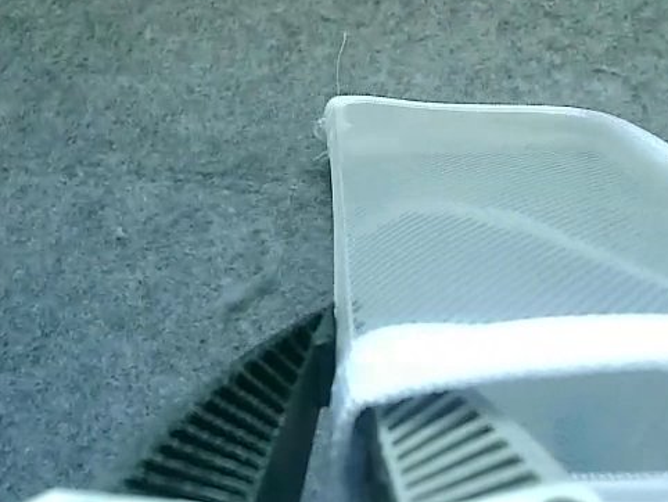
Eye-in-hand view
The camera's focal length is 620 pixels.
nearest pick (the spot at (63, 45), the spot at (610, 211)) = the spot at (610, 211)
depth difference (the spot at (215, 164) farther than the spot at (318, 321)) = 18.5cm
shallower of the spot at (275, 379) and the spot at (110, 289) = the spot at (275, 379)
sensor-to-spot at (101, 58) distance = 34.8cm
est. distance the spot at (215, 164) to the spot at (101, 58) = 9.6cm
d(the spot at (610, 211), the spot at (318, 321)) = 17.8cm
